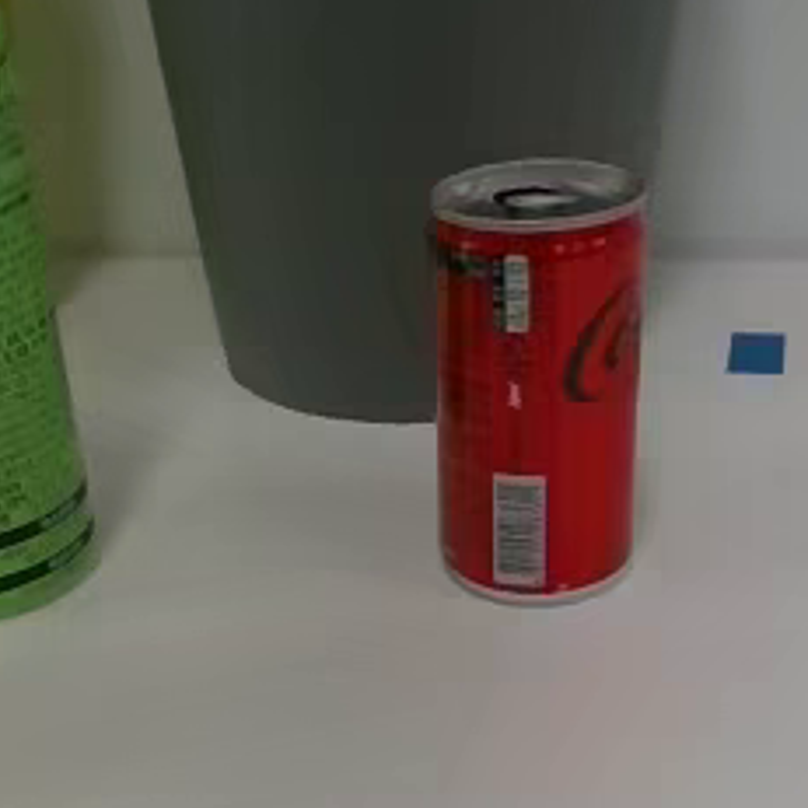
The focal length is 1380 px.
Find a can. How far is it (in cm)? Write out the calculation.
Location: (536, 383)
Opposite edges: (540, 162), (540, 599)
Size in pixels = 599 - 162 = 437 px
True size: about 11.2 cm
Depth = focal length * true size / size in pixels = 1380 * 11.2 / 437 = 35.4 cm
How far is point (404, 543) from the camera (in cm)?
39.9
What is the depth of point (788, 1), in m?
0.521
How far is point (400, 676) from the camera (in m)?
0.342
